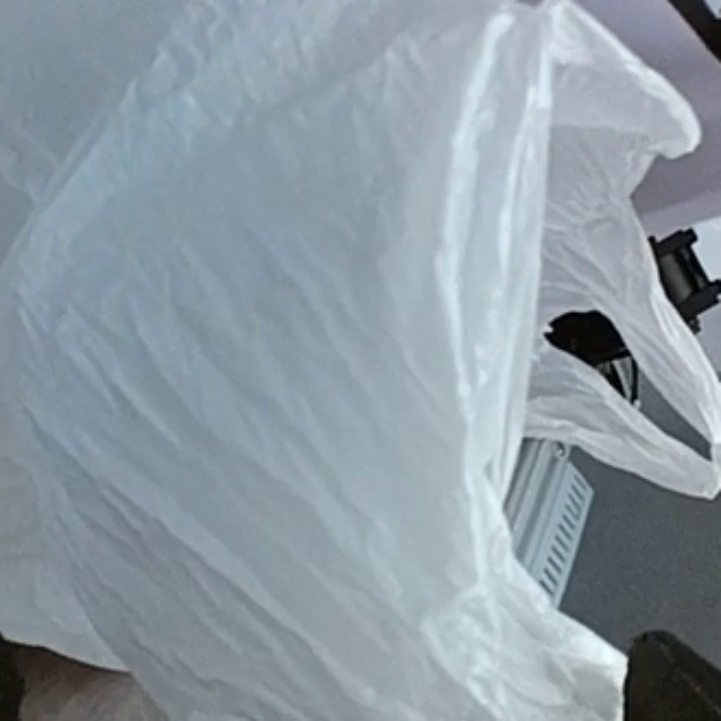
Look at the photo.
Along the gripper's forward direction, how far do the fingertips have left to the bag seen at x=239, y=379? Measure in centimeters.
2.8 cm
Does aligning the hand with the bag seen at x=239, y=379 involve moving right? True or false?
false
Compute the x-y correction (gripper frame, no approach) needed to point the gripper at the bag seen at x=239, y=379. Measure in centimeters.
left 1.2 cm, up 3.3 cm
